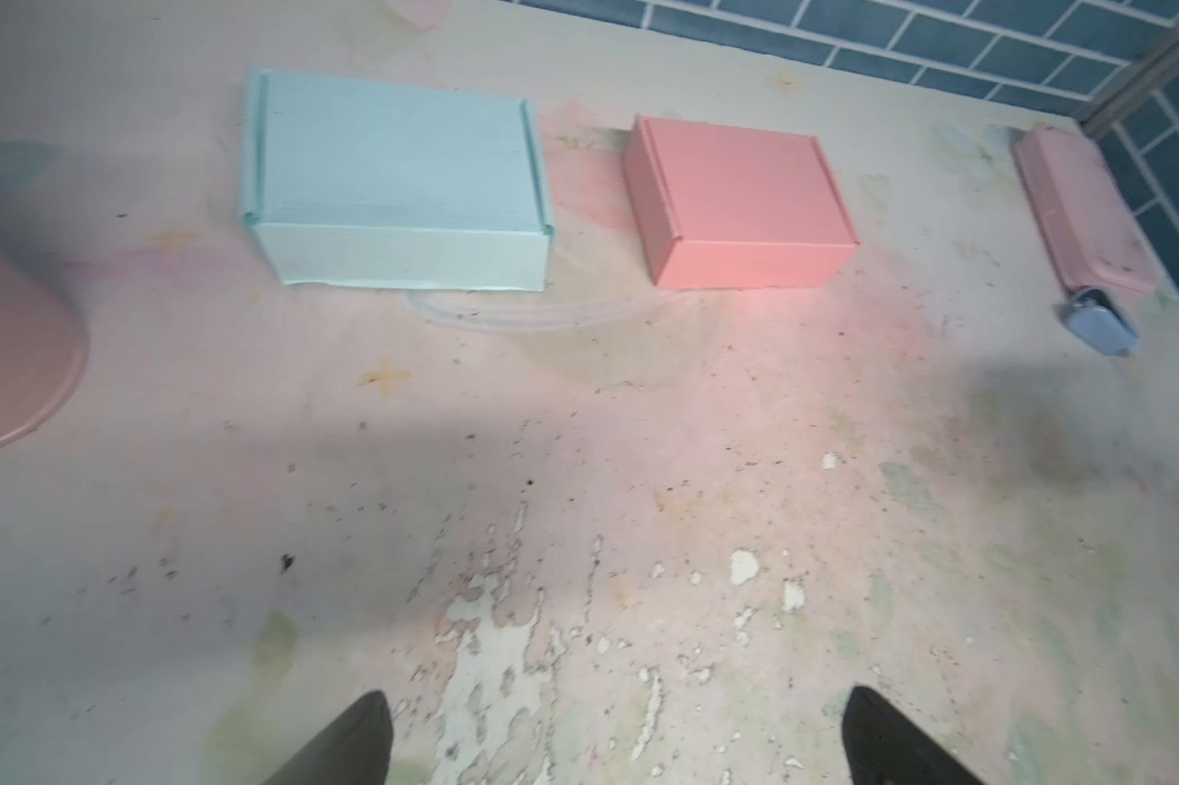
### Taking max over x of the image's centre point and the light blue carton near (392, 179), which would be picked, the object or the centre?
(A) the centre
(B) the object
A

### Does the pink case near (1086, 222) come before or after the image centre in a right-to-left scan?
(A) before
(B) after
A

